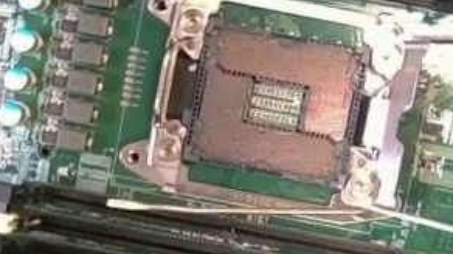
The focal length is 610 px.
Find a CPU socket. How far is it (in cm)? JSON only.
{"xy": [262, 104], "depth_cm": 22.0}
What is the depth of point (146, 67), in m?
0.221
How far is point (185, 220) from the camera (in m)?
0.218
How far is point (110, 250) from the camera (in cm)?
22.2
